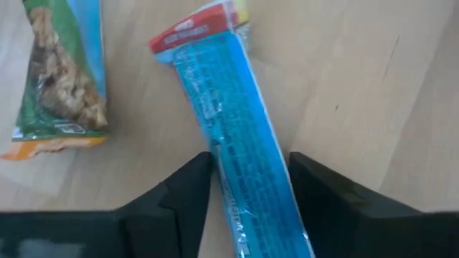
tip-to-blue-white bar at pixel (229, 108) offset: left by 1.0 centimetres, up by 3.4 centimetres, back by 1.6 centimetres
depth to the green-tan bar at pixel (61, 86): 8.5 centimetres
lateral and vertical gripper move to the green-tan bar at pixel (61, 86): left by 7.3 centimetres, up by 4.1 centimetres
